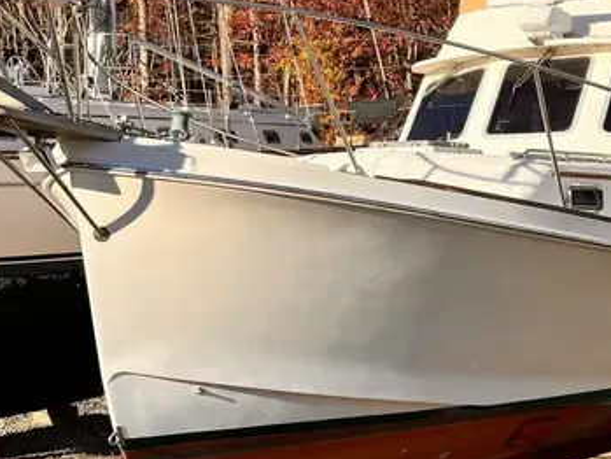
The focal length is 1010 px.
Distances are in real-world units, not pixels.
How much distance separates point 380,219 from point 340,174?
257 mm

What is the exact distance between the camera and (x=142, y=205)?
4180mm

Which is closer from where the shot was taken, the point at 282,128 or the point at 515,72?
the point at 515,72

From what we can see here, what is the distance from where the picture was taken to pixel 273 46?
18455 millimetres

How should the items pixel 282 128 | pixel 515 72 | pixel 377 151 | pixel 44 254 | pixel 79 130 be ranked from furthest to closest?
pixel 282 128
pixel 44 254
pixel 515 72
pixel 377 151
pixel 79 130

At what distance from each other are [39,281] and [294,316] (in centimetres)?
479

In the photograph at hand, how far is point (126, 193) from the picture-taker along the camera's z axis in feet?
13.8

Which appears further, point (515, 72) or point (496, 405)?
point (515, 72)

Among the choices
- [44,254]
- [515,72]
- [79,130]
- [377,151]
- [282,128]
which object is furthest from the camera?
[282,128]

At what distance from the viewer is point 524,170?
4835mm

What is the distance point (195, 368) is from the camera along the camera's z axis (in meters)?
4.30

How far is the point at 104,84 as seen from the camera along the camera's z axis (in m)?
9.64

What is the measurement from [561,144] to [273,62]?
12756 mm

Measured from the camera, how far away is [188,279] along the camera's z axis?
4.22 metres

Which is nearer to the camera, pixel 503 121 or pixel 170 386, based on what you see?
pixel 170 386

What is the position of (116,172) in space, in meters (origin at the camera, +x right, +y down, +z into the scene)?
(-0.76, -0.23, 4.16)

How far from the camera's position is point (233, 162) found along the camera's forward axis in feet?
13.5

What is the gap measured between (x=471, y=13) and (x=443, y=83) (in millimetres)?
622

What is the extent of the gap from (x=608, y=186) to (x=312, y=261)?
172cm

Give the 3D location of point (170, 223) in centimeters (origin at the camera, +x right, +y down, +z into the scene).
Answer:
(-54, -3, 417)

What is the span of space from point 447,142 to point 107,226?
91.5 inches

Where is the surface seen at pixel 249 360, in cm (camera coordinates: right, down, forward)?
(-23, 54, 430)

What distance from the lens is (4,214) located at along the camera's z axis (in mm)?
8483
